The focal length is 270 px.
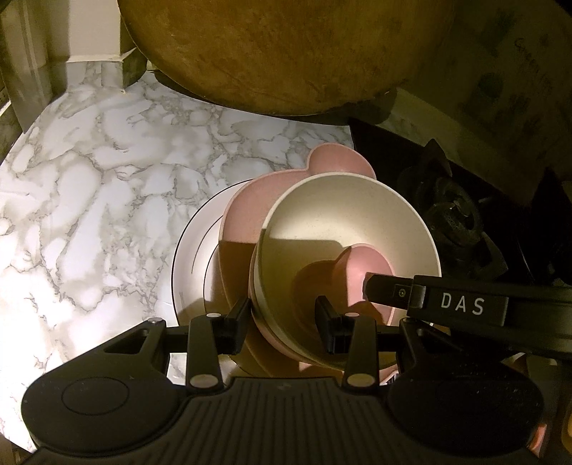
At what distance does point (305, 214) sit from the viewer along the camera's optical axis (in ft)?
0.541

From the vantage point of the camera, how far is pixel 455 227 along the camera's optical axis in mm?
306

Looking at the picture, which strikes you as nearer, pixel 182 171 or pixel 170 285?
pixel 170 285

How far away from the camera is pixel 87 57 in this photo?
0.760ft

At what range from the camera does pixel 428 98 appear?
44.3 cm

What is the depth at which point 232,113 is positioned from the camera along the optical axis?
332 mm

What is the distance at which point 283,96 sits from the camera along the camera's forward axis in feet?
1.036

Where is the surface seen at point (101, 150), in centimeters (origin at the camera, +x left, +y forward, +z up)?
(20.9, 24.3, 10.2)

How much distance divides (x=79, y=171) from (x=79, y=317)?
0.157m

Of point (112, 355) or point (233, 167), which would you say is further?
point (233, 167)

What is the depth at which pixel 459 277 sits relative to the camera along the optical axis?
31.0 centimetres

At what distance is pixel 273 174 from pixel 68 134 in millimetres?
273

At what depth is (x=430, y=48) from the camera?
22.7 centimetres

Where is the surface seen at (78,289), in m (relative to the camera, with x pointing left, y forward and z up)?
(0.176, 0.177, -0.043)

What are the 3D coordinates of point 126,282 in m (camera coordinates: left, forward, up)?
(0.132, 0.197, -0.037)

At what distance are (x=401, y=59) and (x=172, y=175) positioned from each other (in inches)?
11.77

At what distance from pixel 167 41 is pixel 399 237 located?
1.055 feet

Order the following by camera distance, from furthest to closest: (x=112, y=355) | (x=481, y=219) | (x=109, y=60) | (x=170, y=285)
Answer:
(x=481, y=219)
(x=109, y=60)
(x=170, y=285)
(x=112, y=355)

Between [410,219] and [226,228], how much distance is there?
13.1 centimetres

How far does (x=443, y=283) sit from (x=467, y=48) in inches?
20.65

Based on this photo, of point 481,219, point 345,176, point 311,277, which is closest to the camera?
point 345,176

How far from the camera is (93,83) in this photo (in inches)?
10.54

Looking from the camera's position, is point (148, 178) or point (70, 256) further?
point (148, 178)
